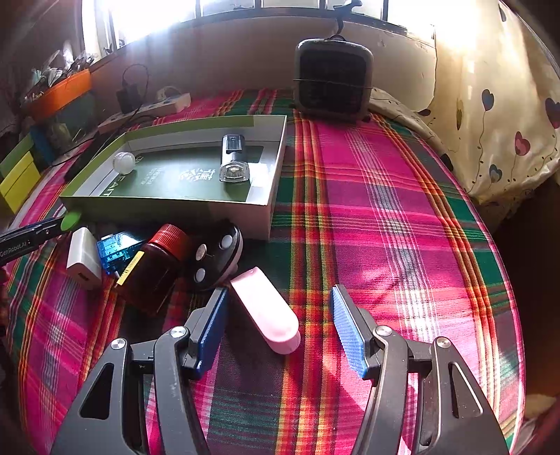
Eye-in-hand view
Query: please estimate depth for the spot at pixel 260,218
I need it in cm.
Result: Approximately 13.3 cm.
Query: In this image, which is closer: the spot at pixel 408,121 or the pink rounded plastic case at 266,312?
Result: The nearer one is the pink rounded plastic case at 266,312.
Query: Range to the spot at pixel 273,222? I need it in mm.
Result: I'd say 163 mm.
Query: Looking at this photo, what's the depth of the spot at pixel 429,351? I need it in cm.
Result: 6.0 cm or so.
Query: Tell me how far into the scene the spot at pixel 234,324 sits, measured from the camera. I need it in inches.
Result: Its depth is about 4.5 in.
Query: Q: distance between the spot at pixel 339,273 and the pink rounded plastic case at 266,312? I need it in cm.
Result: Best guess: 6.0 cm.
